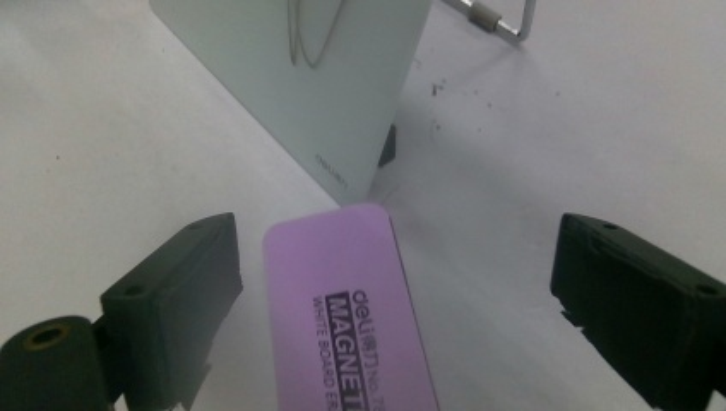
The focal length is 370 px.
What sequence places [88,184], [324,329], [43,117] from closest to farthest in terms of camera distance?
1. [324,329]
2. [88,184]
3. [43,117]

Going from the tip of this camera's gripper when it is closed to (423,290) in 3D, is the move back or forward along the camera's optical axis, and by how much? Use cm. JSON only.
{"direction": "forward", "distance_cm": 4.4}

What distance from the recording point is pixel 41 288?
16.9cm

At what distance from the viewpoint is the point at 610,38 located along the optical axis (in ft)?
0.688

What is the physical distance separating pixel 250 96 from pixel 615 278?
0.178 metres

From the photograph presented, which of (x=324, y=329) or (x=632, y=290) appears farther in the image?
(x=324, y=329)

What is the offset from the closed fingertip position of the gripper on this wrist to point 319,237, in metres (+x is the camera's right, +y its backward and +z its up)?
(-0.025, -0.027, -0.005)

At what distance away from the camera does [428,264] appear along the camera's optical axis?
161mm

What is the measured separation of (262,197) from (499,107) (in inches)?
5.13

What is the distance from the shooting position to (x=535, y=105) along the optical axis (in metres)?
0.194

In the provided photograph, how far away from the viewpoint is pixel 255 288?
0.162m

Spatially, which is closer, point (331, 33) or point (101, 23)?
point (331, 33)

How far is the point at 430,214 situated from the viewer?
6.76 inches

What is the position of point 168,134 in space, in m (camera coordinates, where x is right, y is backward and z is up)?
(-0.106, -0.203, 0.039)

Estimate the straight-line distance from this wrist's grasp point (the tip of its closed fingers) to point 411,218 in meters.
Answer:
0.061

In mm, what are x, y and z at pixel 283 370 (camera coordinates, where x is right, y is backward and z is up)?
(-26, -122, -55)

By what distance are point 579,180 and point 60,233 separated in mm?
251

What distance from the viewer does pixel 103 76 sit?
22.7cm

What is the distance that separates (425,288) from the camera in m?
0.157

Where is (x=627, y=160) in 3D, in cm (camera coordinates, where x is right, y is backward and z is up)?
(12.7, -17.6, 2.1)

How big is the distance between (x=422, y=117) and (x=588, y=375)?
13.5 cm

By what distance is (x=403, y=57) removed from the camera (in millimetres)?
111

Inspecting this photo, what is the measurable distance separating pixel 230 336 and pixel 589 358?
0.466 feet

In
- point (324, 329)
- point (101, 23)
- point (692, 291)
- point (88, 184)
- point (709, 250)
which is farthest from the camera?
point (101, 23)

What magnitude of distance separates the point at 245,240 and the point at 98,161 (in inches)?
3.94

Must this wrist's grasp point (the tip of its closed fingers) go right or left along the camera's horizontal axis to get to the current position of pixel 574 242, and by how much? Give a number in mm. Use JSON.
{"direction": "right", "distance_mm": 41}

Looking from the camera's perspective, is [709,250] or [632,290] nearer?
[632,290]
